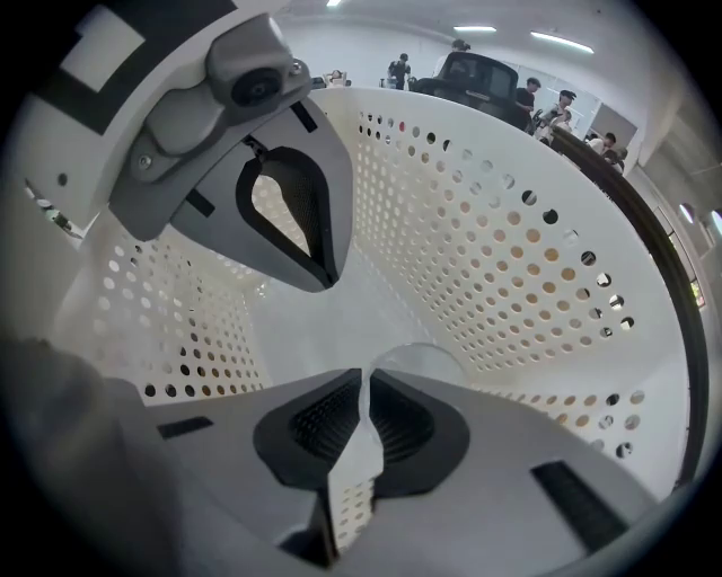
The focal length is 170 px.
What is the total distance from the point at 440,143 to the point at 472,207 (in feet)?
0.169

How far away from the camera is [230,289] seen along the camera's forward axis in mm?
223

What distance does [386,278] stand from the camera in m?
0.257

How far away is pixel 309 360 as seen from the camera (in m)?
0.215

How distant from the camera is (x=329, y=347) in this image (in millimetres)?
221

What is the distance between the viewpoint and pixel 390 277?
25.0 cm

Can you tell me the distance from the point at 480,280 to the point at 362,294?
161mm

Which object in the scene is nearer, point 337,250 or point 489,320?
point 337,250

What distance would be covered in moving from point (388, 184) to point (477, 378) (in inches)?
9.67

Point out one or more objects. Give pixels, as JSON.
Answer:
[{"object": "clear plastic cup", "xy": [422, 358]}]

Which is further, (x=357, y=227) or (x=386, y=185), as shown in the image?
(x=357, y=227)

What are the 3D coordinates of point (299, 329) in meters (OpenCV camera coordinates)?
(-0.093, 0.062, 0.230)

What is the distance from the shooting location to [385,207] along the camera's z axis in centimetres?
18.7

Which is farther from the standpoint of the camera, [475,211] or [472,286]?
[472,286]

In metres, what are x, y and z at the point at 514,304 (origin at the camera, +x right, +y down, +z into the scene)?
(0.112, 0.014, 0.104)

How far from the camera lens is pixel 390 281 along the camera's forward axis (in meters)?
0.252

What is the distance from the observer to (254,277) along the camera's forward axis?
24.4 centimetres

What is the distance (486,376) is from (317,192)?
238 mm
